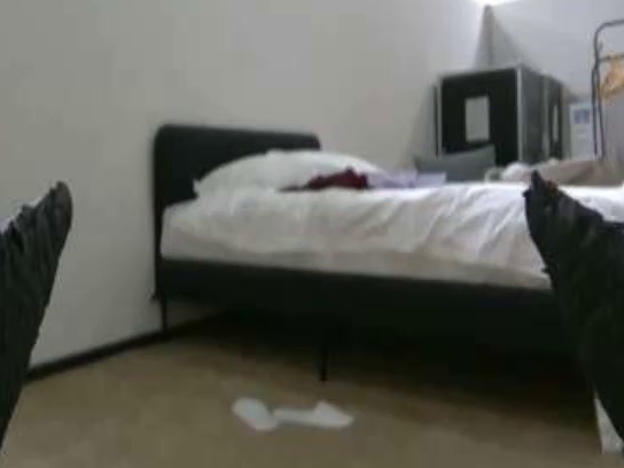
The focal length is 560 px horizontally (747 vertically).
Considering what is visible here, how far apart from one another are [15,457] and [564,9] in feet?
19.358

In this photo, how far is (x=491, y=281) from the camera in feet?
5.827

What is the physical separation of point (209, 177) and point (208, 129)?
0.741 ft

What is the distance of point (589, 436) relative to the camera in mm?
1725

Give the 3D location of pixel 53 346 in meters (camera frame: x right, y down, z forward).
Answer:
(-1.102, 0.362, 2.304)

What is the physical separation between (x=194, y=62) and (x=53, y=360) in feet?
4.463

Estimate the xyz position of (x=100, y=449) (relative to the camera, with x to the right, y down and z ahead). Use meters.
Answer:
(-0.645, 0.490, 1.666)

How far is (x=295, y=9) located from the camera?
3.661 meters

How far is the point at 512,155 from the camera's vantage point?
5.020 metres

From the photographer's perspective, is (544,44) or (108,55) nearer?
(108,55)

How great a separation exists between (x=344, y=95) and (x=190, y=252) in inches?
77.32

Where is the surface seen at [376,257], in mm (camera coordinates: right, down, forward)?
(216, 60, 1995)

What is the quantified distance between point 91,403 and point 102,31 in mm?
1281

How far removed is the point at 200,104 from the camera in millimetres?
3005

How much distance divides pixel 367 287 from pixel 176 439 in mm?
766

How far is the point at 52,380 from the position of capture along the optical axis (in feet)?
7.451

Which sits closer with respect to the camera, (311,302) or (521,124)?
(311,302)

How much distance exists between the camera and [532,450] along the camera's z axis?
5.418 feet

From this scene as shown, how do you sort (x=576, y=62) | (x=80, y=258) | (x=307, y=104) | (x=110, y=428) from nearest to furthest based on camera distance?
(x=110, y=428), (x=80, y=258), (x=307, y=104), (x=576, y=62)

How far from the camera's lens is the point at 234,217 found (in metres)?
2.421

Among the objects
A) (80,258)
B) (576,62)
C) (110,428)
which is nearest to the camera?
(110,428)

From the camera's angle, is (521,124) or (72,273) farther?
(521,124)

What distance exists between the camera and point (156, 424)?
6.012 ft
